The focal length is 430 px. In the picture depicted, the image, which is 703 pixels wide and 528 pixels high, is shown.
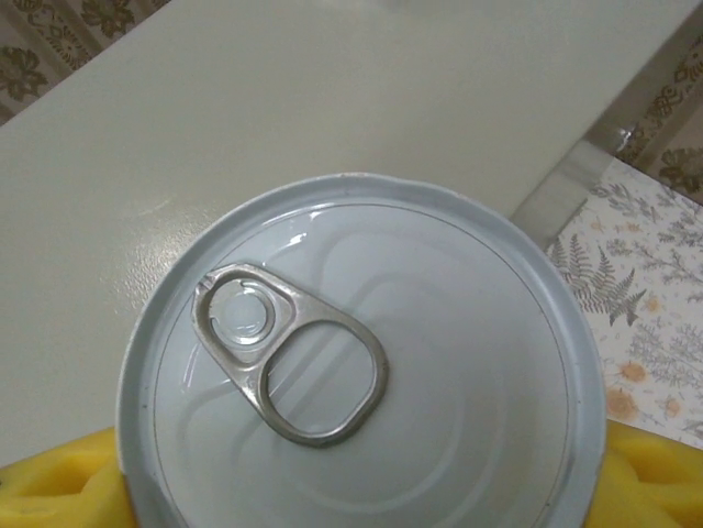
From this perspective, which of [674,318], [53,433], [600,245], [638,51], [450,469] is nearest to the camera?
[450,469]

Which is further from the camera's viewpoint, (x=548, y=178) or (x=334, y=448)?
(x=548, y=178)

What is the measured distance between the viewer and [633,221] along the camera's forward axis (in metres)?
0.512

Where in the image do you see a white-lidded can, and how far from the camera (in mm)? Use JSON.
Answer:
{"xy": [363, 331], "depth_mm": 83}

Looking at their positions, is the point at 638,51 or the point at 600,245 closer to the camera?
the point at 638,51

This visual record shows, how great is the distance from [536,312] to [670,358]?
479 mm

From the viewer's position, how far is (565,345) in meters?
0.080

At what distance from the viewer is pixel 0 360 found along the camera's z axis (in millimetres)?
153

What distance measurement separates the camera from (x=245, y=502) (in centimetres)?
7.9

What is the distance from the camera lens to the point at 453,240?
0.294 feet

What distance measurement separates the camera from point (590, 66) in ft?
0.566

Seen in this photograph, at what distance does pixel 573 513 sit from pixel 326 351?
1.90 inches

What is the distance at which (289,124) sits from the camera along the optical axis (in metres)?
0.180

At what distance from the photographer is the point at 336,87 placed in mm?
185

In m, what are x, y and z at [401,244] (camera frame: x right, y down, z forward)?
(0.010, -0.004, 0.090)

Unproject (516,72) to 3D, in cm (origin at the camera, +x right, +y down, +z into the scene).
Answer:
(6.7, -7.9, 17.6)

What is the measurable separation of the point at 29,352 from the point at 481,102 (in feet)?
0.641

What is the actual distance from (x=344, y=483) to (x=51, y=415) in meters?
0.119
